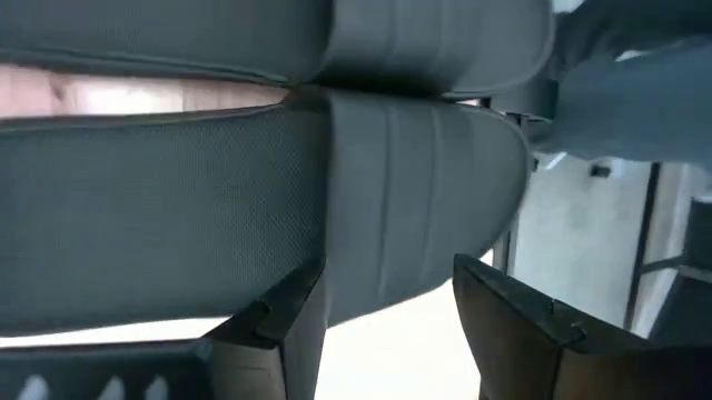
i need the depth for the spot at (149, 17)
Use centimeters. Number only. 12.2
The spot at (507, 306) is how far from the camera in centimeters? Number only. 7.5
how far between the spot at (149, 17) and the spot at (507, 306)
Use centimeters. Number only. 14.2
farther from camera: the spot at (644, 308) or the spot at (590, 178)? spot at (644, 308)
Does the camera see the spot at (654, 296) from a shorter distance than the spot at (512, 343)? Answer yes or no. No.
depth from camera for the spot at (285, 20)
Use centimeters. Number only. 13.9
